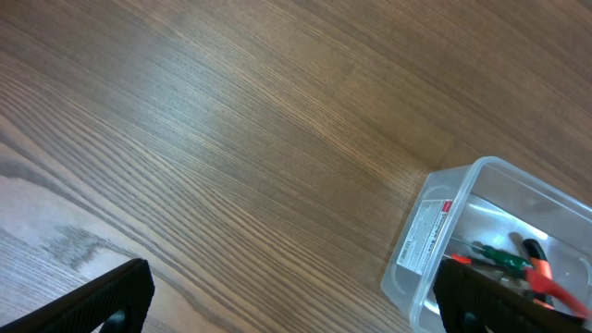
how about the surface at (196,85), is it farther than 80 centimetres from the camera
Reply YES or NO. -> NO
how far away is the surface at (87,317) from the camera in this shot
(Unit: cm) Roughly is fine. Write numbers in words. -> Seven centimetres
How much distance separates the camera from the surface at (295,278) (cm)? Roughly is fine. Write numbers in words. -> Thirty-five centimetres
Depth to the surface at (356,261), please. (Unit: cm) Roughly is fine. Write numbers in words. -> Thirty-six centimetres
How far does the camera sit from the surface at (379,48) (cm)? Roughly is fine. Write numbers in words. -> Thirty-eight centimetres
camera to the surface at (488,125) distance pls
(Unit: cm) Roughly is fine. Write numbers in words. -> Forty centimetres
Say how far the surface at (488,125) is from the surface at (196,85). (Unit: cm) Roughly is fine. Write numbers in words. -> Thirty-eight centimetres
